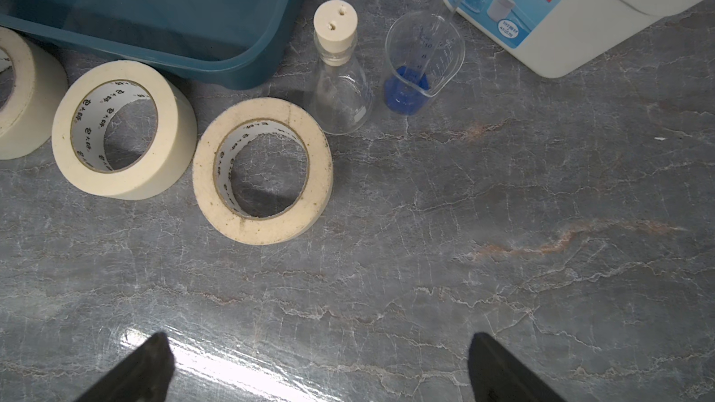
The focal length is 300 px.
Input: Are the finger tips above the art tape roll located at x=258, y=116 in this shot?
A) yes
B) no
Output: B) no
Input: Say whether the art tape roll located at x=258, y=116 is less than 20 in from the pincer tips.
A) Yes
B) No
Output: A) Yes
